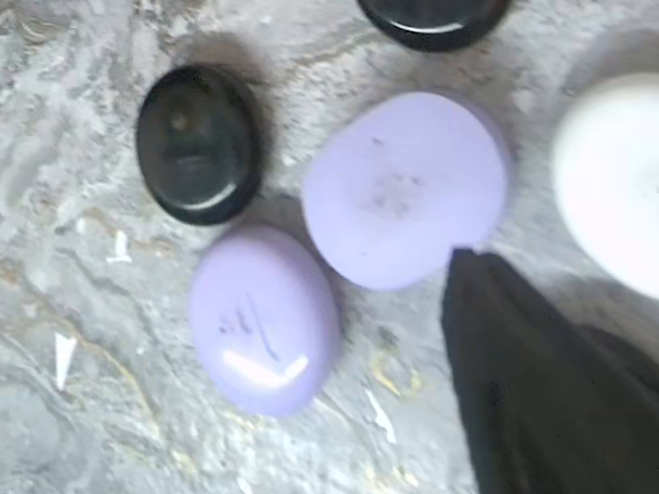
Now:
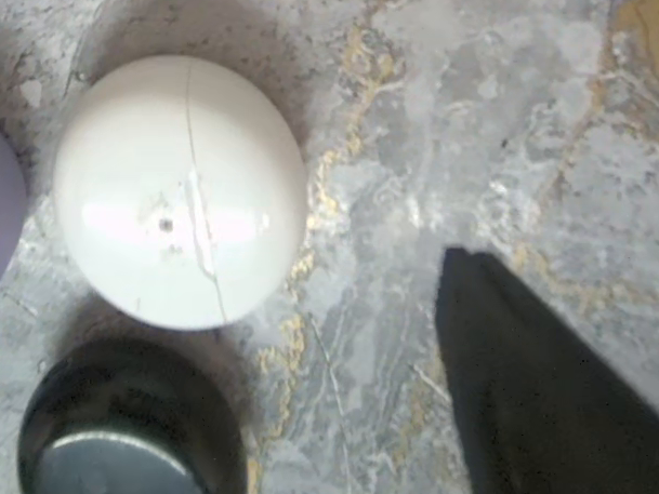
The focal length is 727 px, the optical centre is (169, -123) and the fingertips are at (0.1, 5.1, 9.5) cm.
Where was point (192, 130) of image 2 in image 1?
out of view
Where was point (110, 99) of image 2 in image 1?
[614, 93]
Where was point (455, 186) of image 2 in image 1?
out of view
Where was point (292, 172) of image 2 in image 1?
out of view
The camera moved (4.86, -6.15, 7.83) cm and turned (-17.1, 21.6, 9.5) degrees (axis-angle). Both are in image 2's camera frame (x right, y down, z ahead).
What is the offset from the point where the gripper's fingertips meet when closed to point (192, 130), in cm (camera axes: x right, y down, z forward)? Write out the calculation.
In image 1: out of view, so can't triangulate
Estimated depth ≈ 12.9 cm
Right of the camera ≈ 0.4 cm
Down from the camera ≈ 4.2 cm
Offset = (right, down, depth) − fingertips = (0.4, 4.2, 12.9) − (0.1, 5.1, 9.5) = (0.3, -0.9, 3.4) cm
Between the fingers? no
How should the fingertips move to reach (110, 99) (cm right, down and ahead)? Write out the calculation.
In image 1: (614, 93)
Lens distortion: small
Corrected for the turn = (614, 93) rotated by (17.1, -21.6, -9.5) degrees = (296, -188)
Disparity in y = -188 − 99 = -287 px
Pixels from centre = -188 − (-123) = -65 px
Depth = (focal length × move down − pixels from centre × move ahead) ÷ disparity = (727 × (-6.15) − (-65) × 7.83) ÷ (-287) = (-4471.05 − (-508.95)) ÷ (-287) = -3962.1 ÷ (-287) = 13.8 cm
Right of the camera ≈ -1.1 cm
Down from the camera ≈ 3.9 cm
Offset = (right, down, depth) − fingertips = (-1.1, 3.9, 13.8) − (0.1, 5.1, 9.5) = (-1.2, -1.2, 4.3) cm
Between the fingers? no
